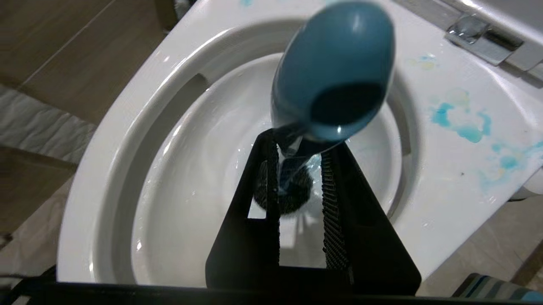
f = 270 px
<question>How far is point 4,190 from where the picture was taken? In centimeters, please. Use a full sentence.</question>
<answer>Point 4,190 has a depth from the camera of 65.7 centimetres.</answer>
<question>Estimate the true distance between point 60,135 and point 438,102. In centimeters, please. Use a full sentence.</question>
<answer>Going straight from point 60,135 to point 438,102 covers 65.6 centimetres.</answer>
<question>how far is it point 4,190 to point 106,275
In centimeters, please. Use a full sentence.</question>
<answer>The distance of point 4,190 from point 106,275 is about 60.7 centimetres.</answer>
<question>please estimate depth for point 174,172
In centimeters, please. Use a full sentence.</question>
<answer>In this image, the depth of point 174,172 is roughly 39.0 centimetres.</answer>
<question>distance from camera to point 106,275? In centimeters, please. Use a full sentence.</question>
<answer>In this image, the depth of point 106,275 is roughly 28.4 centimetres.</answer>
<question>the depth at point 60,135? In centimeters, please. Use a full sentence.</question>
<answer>Seen from the camera, point 60,135 lies at a depth of 54.8 centimetres.</answer>
